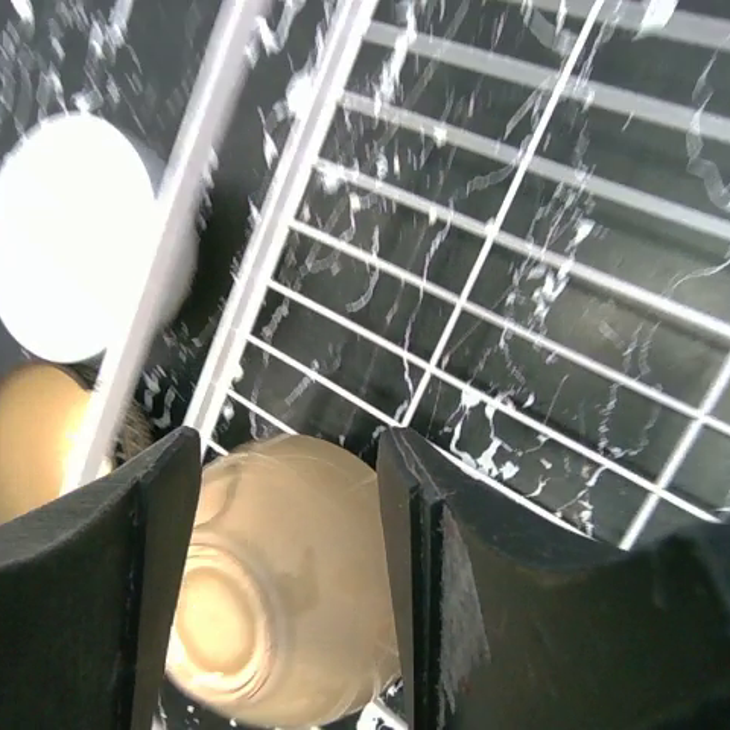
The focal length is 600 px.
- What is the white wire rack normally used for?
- Holding or draining things
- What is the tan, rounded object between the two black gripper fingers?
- It is a bowl.
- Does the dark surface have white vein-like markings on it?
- Yes, the dark surface has white vein-like markings.
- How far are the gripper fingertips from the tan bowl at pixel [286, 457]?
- About 74 mm.
